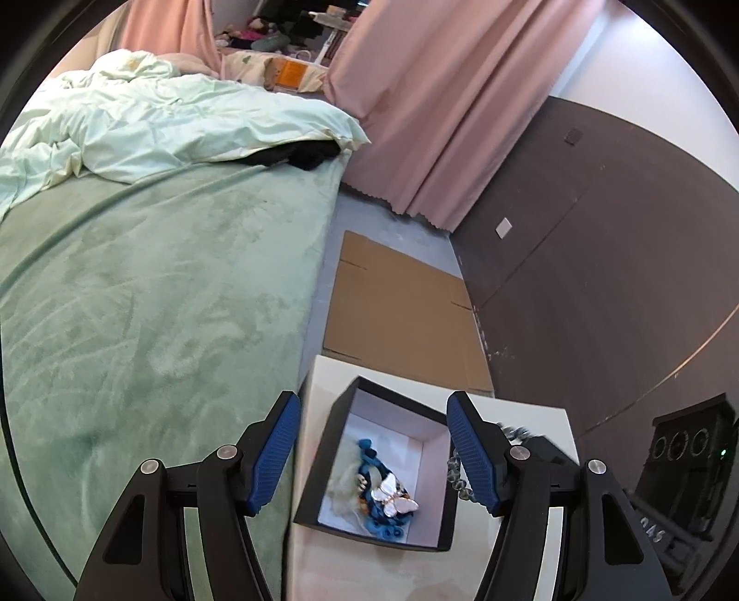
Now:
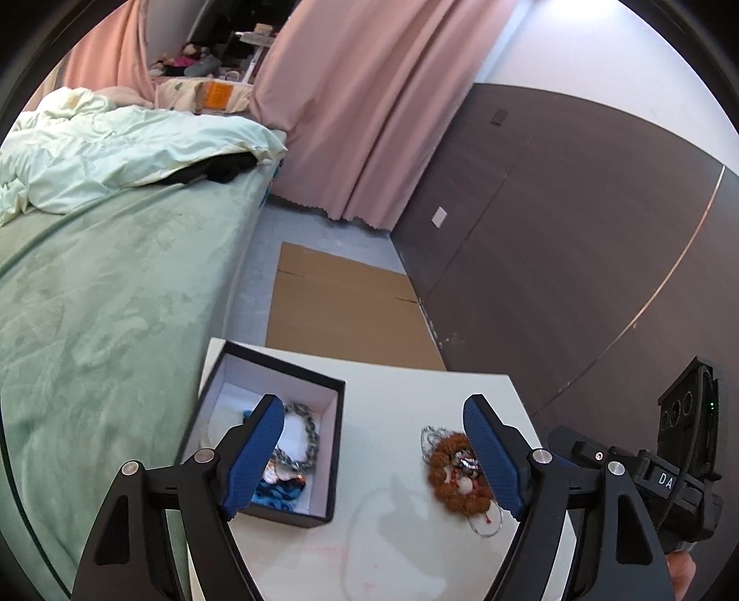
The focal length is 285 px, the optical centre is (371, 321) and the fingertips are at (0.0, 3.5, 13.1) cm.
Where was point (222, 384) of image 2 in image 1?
[348, 415]
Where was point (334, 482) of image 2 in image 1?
[452, 515]
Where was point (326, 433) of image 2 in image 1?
[434, 466]
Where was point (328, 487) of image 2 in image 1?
[441, 518]
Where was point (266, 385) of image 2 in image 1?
[381, 416]
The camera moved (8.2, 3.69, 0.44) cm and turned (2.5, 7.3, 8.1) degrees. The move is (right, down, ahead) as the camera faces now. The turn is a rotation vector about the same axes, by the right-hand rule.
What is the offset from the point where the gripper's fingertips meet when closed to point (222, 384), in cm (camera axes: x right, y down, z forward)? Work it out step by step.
Same point in image 1: (348, 415)
Lens distortion: too large to triangulate
Depth ≈ 22.6 cm
Right of the camera ≈ -13.3 cm
Down from the camera ≈ 5.6 cm
Offset = (right, down, depth) − fingertips = (-13.3, 5.6, 22.6) − (0.0, 3.5, 13.1) = (-13.3, 2.1, 9.5) cm
Is that point where the fingertips would close? no
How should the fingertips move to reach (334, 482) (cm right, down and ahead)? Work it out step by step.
Same point in image 1: (452, 515)
Lens distortion: too large to triangulate
Depth ≈ 16.5 cm
Right of the camera ≈ -2.5 cm
Down from the camera ≈ 10.6 cm
Offset = (right, down, depth) − fingertips = (-2.5, 10.6, 16.5) − (0.0, 3.5, 13.1) = (-2.5, 7.1, 3.4) cm
Is that point where the fingertips would close? no
